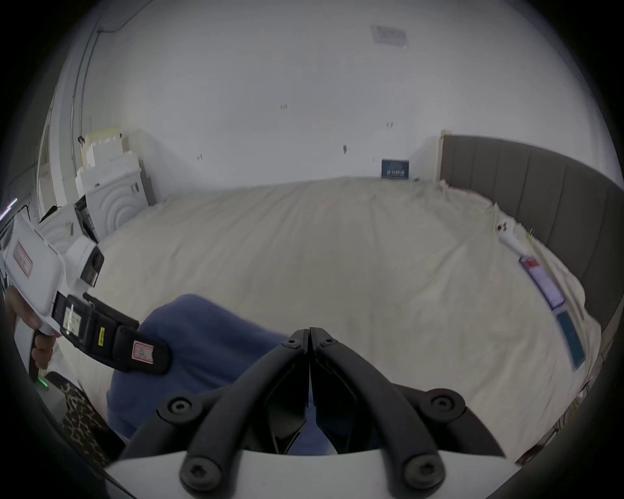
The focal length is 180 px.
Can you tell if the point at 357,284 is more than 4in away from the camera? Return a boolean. true
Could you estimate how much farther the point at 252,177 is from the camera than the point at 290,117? It's 8.3in farther away.
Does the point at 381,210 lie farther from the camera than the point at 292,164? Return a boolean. false
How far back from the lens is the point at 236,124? It's 36.1in away.
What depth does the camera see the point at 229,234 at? Its depth is about 18.1in.
